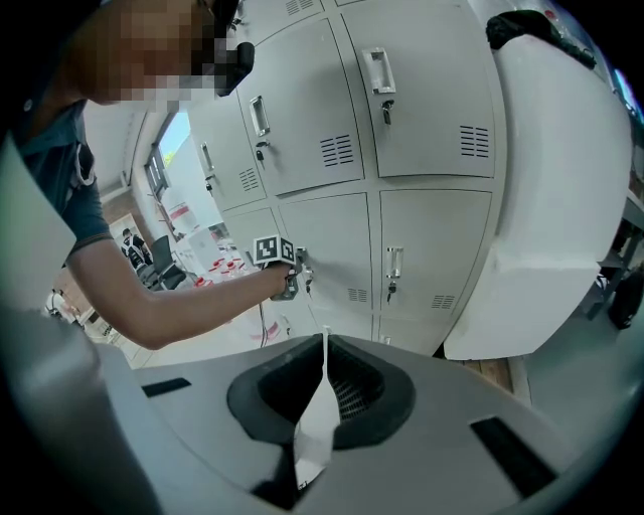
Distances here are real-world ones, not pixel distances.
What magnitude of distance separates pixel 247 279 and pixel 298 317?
1.931ft

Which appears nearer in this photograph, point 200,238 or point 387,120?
point 387,120

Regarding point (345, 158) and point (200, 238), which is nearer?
point (345, 158)

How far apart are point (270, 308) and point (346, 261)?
66.7 cm

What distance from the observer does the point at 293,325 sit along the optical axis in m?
0.889

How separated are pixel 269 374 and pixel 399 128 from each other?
15.05 inches

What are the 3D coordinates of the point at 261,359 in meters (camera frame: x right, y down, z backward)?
(-0.032, 0.052, -0.064)

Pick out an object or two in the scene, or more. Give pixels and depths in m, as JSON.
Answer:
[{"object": "white locker door", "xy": [443, 236], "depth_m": 0.308}]

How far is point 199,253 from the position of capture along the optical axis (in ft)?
4.215

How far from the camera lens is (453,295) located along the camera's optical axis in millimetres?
371

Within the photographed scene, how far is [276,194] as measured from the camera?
40.9cm

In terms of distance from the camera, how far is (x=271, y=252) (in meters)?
0.328

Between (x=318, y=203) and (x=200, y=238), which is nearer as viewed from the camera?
(x=318, y=203)

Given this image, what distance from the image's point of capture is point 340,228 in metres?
0.406

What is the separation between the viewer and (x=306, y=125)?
0.280 metres

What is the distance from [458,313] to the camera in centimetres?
40.1

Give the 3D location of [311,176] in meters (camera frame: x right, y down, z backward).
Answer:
(-0.032, -0.195, -0.347)

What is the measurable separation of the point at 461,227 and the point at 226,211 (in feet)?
2.518
